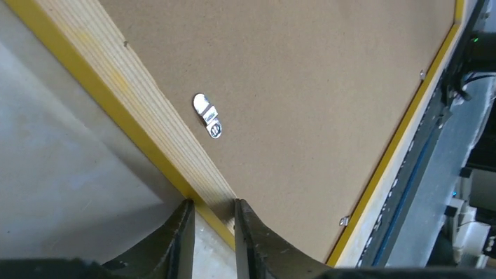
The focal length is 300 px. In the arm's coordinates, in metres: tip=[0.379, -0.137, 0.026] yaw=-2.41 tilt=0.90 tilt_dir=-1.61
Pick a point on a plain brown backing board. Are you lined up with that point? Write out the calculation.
Plain brown backing board: pixel (305, 66)
Where the gripper would land if lowered straight down: (213, 206)
Gap right in the image ≈ 0.085 m
Gap up in the image ≈ 0.069 m
Image right, in the arm's axes = (cos(yaw), sin(yaw)) = (cos(-2.41), sin(-2.41)) = (-0.744, -0.668)
Image up, in the arm's axes = (-sin(yaw), cos(yaw)) = (0.668, -0.744)
Move = gap right * image right + gap up * image up = 0.085 * (-0.744, -0.668) + 0.069 * (0.668, -0.744) = (-0.017, -0.108) m
Goal = tip + move = (0.379, -0.137) + (-0.017, -0.108) = (0.362, -0.245) m
Distance to move = sqrt((-0.017)^2 + (-0.108)^2) = 0.109 m
Lined up (within 0.02 m)? 0.109 >= 0.02, so no
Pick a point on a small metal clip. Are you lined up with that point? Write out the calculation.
Small metal clip: pixel (206, 110)
Where the gripper would land if lowered straight down: (213, 206)
Gap right in the image ≈ 0.001 m
Gap up in the image ≈ 0.046 m
Image right, in the arm's axes = (cos(yaw), sin(yaw)) = (cos(-2.41), sin(-2.41)) = (-0.744, -0.668)
Image up, in the arm's axes = (-sin(yaw), cos(yaw)) = (0.668, -0.744)
Move = gap right * image right + gap up * image up = 0.001 * (-0.744, -0.668) + 0.046 * (0.668, -0.744) = (0.030, -0.035) m
Goal = tip + move = (0.379, -0.137) + (0.030, -0.035) = (0.409, -0.172) m
Distance to move = sqrt(0.030^2 + (-0.035)^2) = 0.046 m
Lined up (within 0.02 m)? 0.046 >= 0.02, so no
